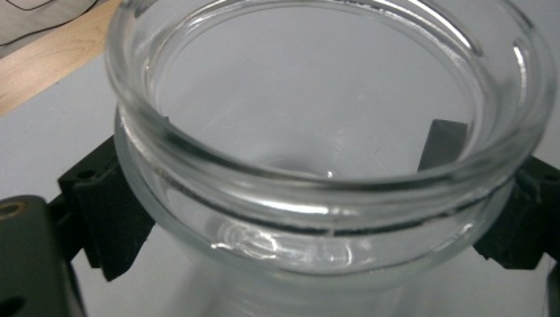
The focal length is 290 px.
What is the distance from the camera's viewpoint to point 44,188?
0.15m

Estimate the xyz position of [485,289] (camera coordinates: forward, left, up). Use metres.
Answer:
(0.122, -0.088, -0.057)

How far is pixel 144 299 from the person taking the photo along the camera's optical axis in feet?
0.40

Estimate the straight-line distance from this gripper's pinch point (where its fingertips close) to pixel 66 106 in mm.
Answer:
157

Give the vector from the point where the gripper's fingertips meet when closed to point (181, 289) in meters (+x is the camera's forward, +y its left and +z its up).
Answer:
(0.016, 0.048, -0.062)

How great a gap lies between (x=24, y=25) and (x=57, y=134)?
104.1cm

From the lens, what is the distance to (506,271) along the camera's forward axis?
0.13m

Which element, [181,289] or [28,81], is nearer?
[181,289]

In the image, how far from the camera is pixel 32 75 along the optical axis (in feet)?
0.71

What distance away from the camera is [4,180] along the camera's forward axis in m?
0.15

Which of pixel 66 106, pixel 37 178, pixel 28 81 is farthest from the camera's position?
pixel 28 81

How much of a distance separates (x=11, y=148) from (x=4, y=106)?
0.06 metres

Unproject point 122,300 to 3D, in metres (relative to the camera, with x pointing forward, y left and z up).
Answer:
(0.121, 0.067, -0.060)

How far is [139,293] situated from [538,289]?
17.1 cm

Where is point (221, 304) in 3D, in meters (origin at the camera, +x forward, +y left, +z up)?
(0.105, 0.022, -0.054)

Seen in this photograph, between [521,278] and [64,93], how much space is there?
0.881 ft

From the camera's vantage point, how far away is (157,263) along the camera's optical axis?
130mm

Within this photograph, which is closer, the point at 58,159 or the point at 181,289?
the point at 181,289

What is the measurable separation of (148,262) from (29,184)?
82 millimetres

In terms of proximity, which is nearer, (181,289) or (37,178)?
(181,289)

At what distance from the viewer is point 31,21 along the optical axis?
34.94 inches

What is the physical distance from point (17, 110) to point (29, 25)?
100.2 centimetres

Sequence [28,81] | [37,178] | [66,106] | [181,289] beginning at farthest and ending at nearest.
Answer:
1. [28,81]
2. [66,106]
3. [37,178]
4. [181,289]

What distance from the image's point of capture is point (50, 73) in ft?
0.72

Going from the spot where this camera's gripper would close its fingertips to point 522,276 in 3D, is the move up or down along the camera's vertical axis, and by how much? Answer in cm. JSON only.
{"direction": "down", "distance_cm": 5.6}

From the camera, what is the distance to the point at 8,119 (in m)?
0.17
